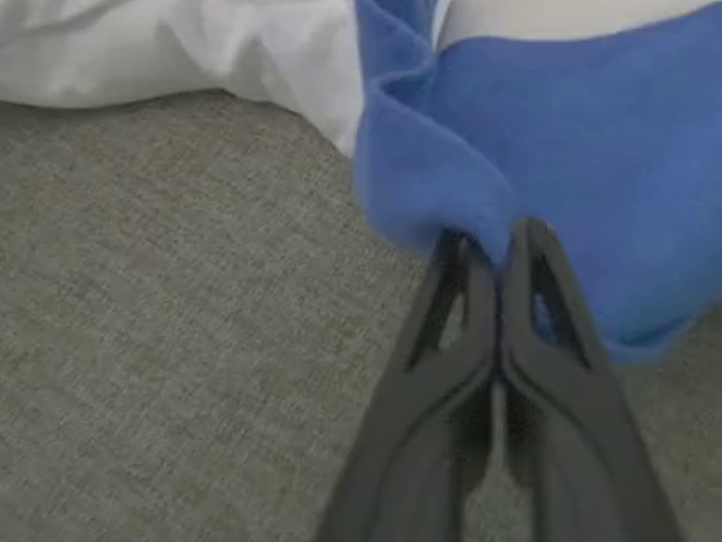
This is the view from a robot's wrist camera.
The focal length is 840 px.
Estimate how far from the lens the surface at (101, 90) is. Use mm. 229
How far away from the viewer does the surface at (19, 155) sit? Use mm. 232
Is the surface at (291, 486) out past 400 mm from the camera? Nope.
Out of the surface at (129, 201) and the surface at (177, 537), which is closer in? surface at (177, 537)
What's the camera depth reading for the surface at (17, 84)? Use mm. 230
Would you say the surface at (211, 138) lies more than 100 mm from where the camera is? Yep.
